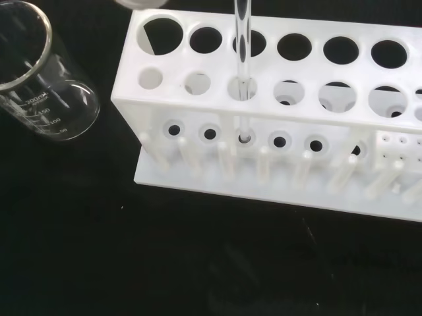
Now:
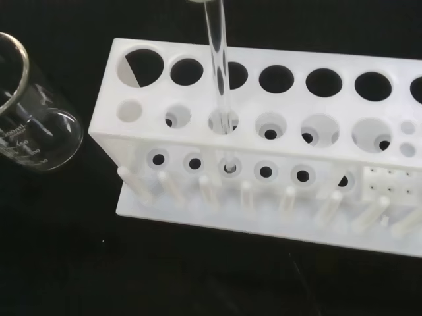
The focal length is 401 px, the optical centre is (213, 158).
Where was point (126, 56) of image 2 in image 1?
[144, 26]
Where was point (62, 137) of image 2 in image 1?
[79, 109]
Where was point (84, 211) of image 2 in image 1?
[102, 179]
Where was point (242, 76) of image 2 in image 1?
[261, 44]
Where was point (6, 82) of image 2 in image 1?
[26, 51]
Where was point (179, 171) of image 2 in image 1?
[194, 141]
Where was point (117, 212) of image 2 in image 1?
[134, 180]
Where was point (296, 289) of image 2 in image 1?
[309, 253]
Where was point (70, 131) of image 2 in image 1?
[86, 104]
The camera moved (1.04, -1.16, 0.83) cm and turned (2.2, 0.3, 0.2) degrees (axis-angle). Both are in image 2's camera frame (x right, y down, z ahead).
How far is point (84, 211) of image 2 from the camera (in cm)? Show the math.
Same point in image 1: (102, 179)
Lens distortion: small
Corrected for the turn = (102, 179) rotated by (-2.2, -0.3, -0.2) degrees = (100, 195)
Disparity in x = 100 - 84 = 16 px
Pixels from centre = 100 - 213 = -113 px
Depth = (focal length · move right - pixels from centre · move ahead) / disparity = (401 · 1.04 - (-113) · 0.83) / 16 = (417.04 - (-93.79)) / 16 = 510.83 / 16 = 31.9 cm
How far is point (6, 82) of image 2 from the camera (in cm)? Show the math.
Same point in image 1: (26, 51)
Lens distortion: small
Corrected for the turn = (26, 51) rotated by (-2.2, -0.3, -0.2) degrees = (25, 68)
Disparity in x = 25 - 6 = 19 px
Pixels from centre = 25 - 213 = -188 px
Depth = (focal length · move right - pixels from centre · move ahead) / disparity = (401 · 1.04 - (-188) · 0.83) / 19 = (417.04 - (-156.04)) / 19 = 573.08 / 19 = 30.2 cm
